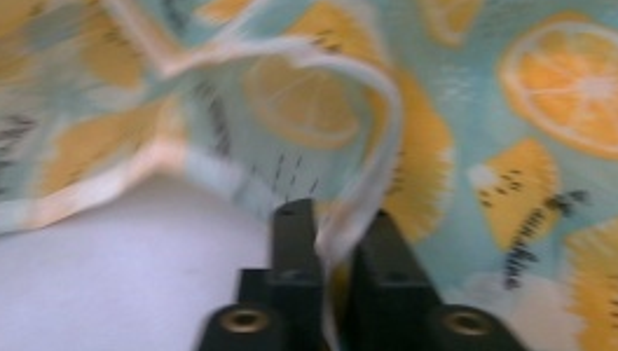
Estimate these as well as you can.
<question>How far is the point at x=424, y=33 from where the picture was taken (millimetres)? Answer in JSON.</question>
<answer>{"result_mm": 142}</answer>
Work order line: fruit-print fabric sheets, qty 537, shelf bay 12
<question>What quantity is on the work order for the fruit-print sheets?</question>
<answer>537 sheets</answer>
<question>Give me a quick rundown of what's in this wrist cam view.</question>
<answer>A thin, light blue-green sheet printed with yellow and orange fruit and dark lettering fills most of the view, with a pale edge curling up in a loop. Dark gripper fingers are at the bottom, right around that edge. A plain whitish surface shows at lower left, and the picture is a bit blurry.</answer>
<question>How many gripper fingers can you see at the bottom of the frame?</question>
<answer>Two dark fingers.</answer>
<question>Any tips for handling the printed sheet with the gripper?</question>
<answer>Hold it by the pale edge and move slowly, since it looks thin and floppy and could snag or slip.</answer>
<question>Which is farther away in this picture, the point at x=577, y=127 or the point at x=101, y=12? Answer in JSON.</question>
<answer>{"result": "point at x=101, y=12"}</answer>
